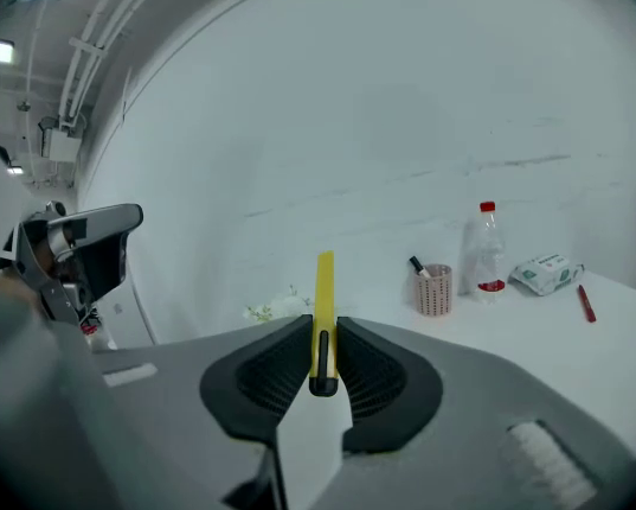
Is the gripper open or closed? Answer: Closed on an object
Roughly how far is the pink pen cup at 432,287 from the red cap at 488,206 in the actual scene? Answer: 8.0 inches
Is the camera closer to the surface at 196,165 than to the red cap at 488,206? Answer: no
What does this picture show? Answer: A robot gripper's view of a white tabletop against a white wall, with a yellow tool between its black fingers and a pen cup, a clear bottle, a soft packet and a red pen on the right.
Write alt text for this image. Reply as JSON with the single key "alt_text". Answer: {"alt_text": "Wide-angle view from a robot gripper with black fingers, facing a white table with a few small items against a white wall."}
